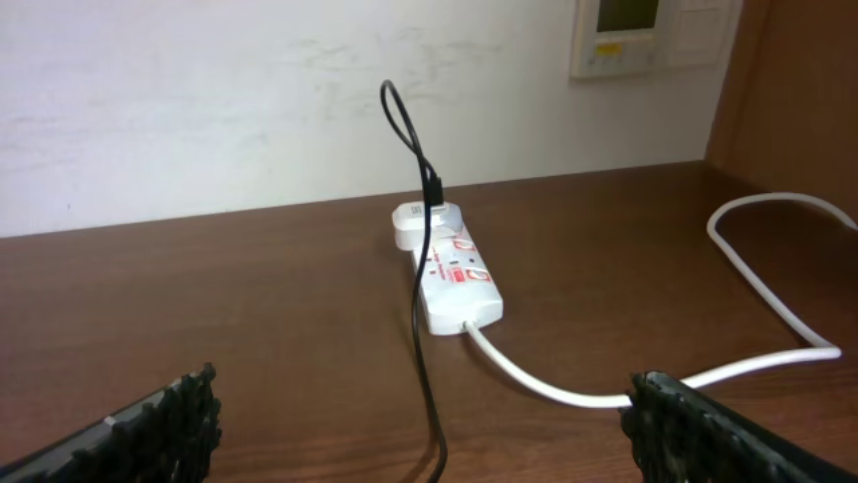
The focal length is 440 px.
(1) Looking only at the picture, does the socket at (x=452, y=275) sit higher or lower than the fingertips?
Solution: higher
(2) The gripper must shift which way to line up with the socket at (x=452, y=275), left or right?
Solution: right
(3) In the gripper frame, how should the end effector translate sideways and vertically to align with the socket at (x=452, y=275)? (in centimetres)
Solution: 2.3cm right and 11.9cm down
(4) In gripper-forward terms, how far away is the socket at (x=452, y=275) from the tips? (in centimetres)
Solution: roughly 27.1cm
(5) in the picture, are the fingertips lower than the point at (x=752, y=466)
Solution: no
